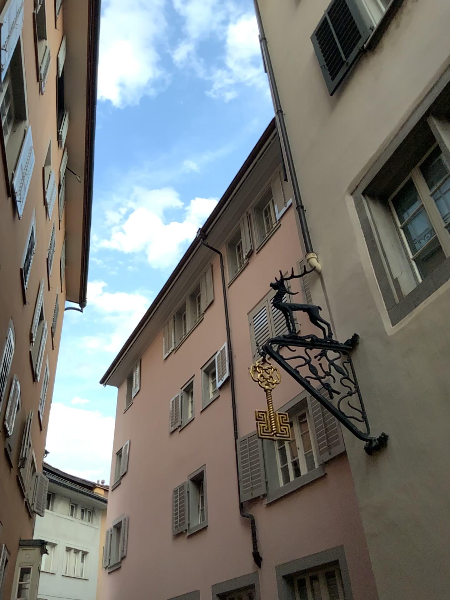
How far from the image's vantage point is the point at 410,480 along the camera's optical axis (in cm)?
346

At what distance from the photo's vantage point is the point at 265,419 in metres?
3.74

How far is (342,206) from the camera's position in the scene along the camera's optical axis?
16.1ft

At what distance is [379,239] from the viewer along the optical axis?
4.34 metres

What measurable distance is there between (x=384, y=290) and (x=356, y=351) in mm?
584

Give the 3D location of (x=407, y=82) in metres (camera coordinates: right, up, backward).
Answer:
(1.52, 1.80, -4.19)

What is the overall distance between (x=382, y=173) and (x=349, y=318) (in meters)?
1.32

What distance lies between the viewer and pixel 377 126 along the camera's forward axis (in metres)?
4.56

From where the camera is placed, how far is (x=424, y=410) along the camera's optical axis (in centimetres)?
342

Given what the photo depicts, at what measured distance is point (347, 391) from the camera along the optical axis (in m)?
4.34

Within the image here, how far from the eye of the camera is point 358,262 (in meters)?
4.44

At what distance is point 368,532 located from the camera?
3852 mm

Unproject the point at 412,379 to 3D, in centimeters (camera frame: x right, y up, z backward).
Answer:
(133, -58, -359)

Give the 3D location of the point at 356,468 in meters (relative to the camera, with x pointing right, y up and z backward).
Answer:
(1.07, -1.40, -4.14)
